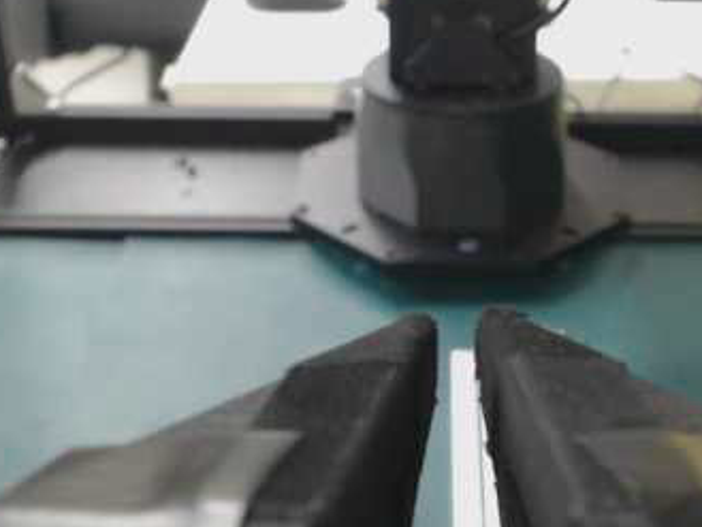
Q1. Checking: how far is the point at [158, 276] from my camera right now?
A) 14.8 in B) 31.3 in
A1. B

Q2. How far is the point at [184, 112] from where the picture was taken?
A) 38.0 in B) 67.6 in
A2. A

Q3. Tell me how far into the scene the point at [163, 229] sits, measured from the camera.
A) 112.5 in B) 49.7 in C) 74.8 in D) 33.0 in
A3. D

Q4. Taking 100 in as the threshold, is the point at [668, 26] beyond it from the camera?
A) Yes B) No
A4. B

Q5. If you stretched a string from the point at [184, 112] straight to the point at [474, 65], how long would it be?
A) 10.8 in B) 3.1 in C) 5.8 in D) 1.7 in
A5. A

